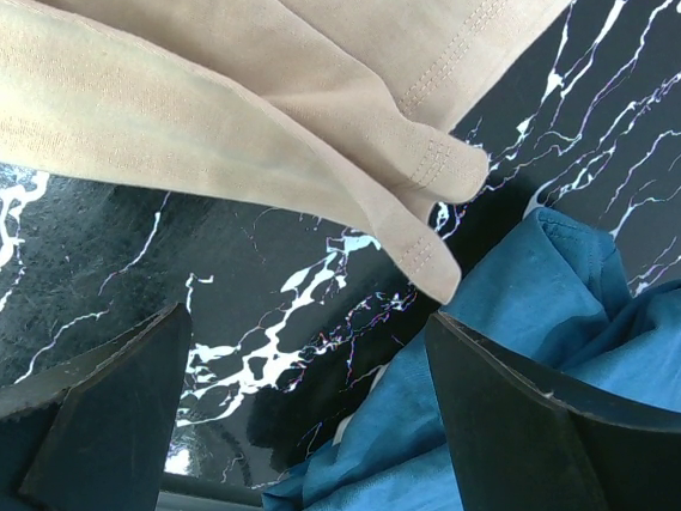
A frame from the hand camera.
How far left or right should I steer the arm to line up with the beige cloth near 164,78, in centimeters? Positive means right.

-4.0

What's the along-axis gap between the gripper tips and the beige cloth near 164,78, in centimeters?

4.6

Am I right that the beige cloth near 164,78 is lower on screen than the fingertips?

no

